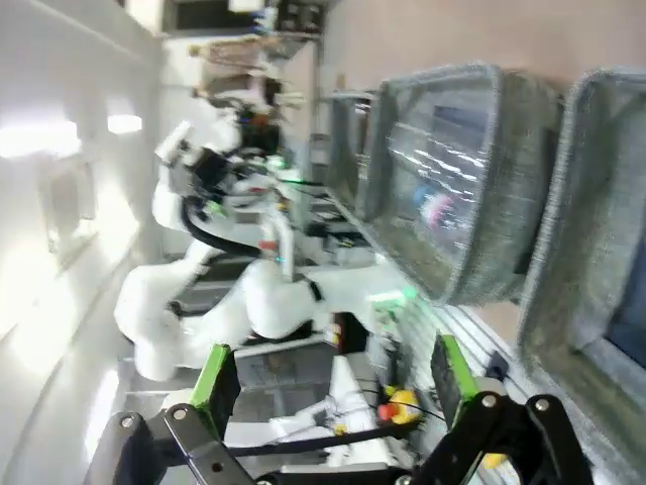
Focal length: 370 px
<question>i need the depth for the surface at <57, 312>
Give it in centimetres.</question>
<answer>225</answer>
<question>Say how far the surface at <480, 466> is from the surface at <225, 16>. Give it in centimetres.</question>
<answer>570</answer>
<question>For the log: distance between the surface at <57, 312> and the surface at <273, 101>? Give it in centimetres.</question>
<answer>355</answer>
